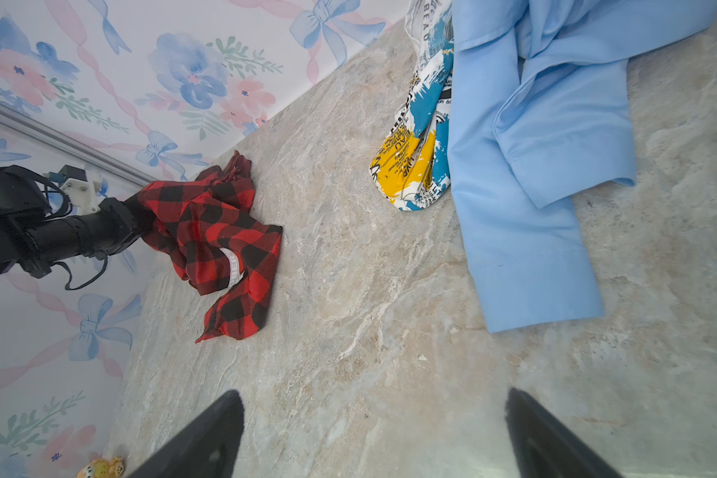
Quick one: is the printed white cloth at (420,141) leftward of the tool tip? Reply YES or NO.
NO
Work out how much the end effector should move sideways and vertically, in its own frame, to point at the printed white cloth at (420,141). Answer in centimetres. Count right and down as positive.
[5, -4]
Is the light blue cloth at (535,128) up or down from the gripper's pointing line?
up
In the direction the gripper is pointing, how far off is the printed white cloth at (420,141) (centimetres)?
29
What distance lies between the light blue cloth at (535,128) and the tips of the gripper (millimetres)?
276
